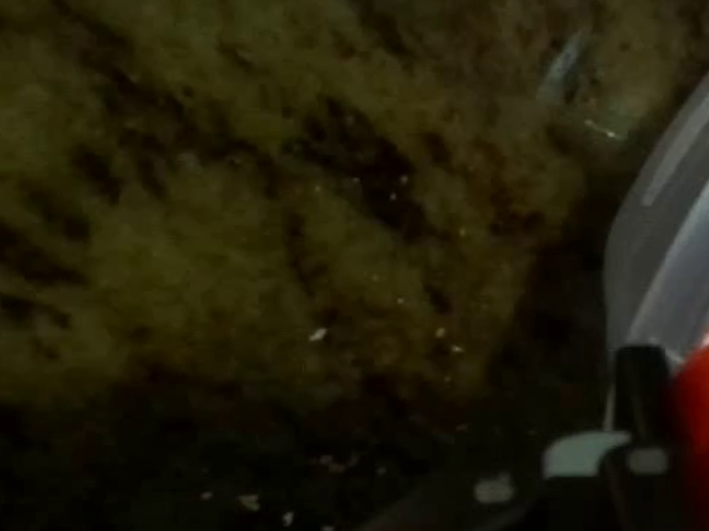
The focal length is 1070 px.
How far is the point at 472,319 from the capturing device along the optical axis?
0.874ft

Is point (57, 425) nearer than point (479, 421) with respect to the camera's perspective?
Yes

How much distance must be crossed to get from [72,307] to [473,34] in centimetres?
10.8

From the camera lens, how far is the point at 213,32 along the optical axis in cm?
23.3

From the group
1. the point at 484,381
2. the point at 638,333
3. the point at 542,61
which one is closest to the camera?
the point at 638,333

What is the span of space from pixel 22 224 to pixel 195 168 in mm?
37

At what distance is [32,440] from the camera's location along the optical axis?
0.838ft

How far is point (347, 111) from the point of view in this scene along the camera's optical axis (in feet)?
0.799

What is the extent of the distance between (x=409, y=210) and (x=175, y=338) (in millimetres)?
61

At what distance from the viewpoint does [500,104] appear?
25.0 centimetres

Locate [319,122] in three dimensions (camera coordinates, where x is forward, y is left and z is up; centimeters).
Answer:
(24.3, 0.7, 3.2)

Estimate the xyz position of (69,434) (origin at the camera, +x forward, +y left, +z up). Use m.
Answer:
(0.257, 0.064, -0.039)

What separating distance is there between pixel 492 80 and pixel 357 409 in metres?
0.088

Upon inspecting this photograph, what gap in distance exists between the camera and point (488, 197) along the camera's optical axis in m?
0.257

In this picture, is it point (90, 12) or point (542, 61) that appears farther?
point (542, 61)

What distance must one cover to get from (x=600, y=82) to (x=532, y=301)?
0.057 metres

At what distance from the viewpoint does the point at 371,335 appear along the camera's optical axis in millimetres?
263

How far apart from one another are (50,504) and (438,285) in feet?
0.341

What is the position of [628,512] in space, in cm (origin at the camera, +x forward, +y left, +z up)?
(11.2, -3.0, -2.7)

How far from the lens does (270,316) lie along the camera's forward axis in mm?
256

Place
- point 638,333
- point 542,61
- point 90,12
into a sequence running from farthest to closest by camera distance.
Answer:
1. point 542,61
2. point 90,12
3. point 638,333

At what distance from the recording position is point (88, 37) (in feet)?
0.752
